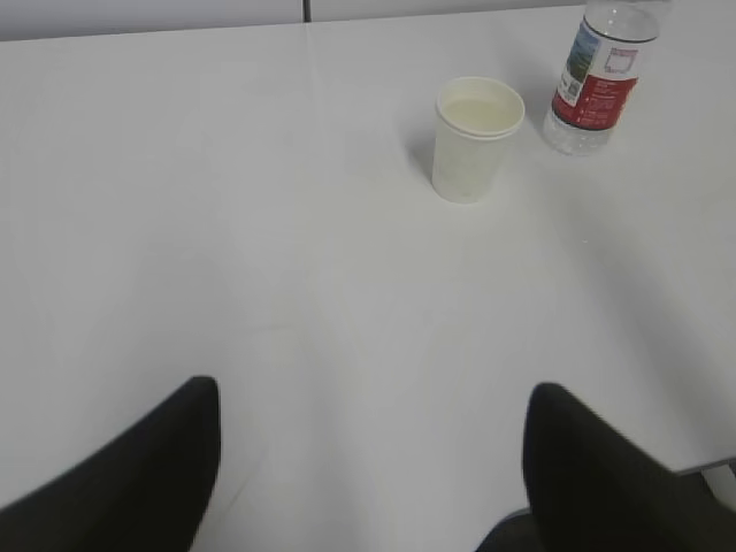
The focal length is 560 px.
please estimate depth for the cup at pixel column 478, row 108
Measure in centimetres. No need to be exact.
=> 47 cm
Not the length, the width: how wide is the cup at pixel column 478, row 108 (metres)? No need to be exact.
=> 0.06 m
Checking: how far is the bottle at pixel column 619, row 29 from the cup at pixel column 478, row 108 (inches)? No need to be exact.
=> 5 in
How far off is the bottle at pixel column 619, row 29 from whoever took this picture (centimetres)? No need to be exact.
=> 47 cm
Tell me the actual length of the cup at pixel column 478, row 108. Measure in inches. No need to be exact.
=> 4 in
